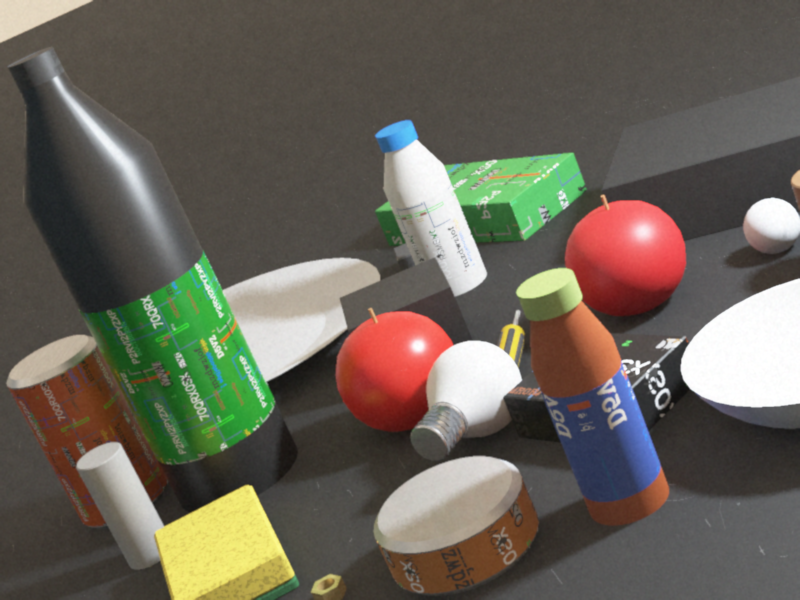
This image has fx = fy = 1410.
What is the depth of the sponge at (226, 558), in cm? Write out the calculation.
Actual size ≈ 6.6 cm
Endpoints: (169, 587), (275, 535)
Apparent size = √((275 - 169)² + (587 - 535)²) = 118 px
Distance = focal length × actual size / apparent size = 1410 × 6.6 / 118 = 78.9 cm
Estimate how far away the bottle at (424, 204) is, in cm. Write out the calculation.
Actual size ≈ 14.2 cm
Endpoints: (392, 125), (461, 293)
Apparent size = √((461 - 392)² + (293 - 125)²) = 182 px
Distance = focal length × actual size / apparent size = 1410 × 14.2 / 182 = 110.0 cm
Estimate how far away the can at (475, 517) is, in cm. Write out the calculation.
Actual size ≈ 8.3 cm
Endpoints: (385, 560), (528, 493)
Apparent size = √((528 - 385)² + (560 - 493)²) = 158 px
Distance = focal length × actual size / apparent size = 1410 × 8.3 / 158 = 74.1 cm
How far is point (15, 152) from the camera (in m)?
2.65
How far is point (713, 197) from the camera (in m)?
1.01
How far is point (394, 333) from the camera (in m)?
0.90
